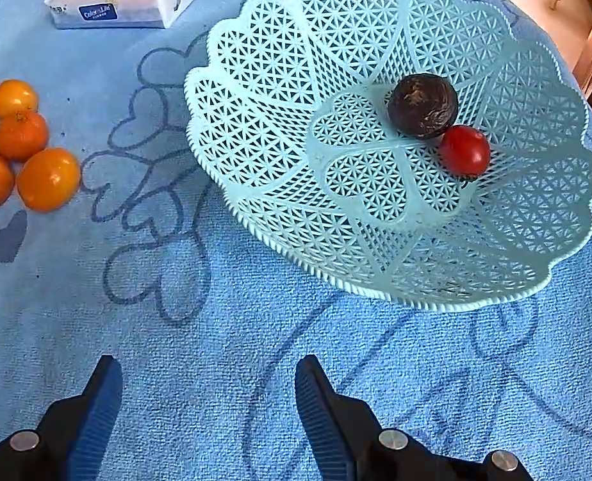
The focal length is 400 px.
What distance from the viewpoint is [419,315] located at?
0.185m

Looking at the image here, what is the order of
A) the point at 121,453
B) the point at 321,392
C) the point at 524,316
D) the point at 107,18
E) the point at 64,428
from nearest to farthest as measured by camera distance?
the point at 64,428 < the point at 321,392 < the point at 121,453 < the point at 524,316 < the point at 107,18

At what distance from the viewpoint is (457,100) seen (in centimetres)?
20.2

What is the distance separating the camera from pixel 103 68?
0.836 ft

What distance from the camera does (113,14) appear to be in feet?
0.851

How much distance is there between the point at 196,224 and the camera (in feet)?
0.668

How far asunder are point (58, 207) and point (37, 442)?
6.98 inches

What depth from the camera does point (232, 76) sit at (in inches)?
8.04

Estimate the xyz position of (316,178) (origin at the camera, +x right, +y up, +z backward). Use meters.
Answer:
(0.012, 0.034, -0.215)

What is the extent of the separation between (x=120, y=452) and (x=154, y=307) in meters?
0.076

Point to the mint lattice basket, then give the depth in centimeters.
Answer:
[337,32], 23.4 centimeters

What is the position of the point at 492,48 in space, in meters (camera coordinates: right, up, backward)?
(0.133, 0.121, -0.209)

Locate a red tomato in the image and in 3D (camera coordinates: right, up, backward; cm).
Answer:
(465, 151), at (9.2, 4.7, -19.4)

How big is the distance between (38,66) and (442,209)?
1.080 feet

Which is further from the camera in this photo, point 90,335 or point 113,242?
point 113,242

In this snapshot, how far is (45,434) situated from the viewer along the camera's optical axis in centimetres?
6.6

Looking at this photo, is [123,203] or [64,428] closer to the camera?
[64,428]

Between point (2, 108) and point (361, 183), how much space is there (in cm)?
25.5

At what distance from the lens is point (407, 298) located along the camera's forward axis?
13.7 cm
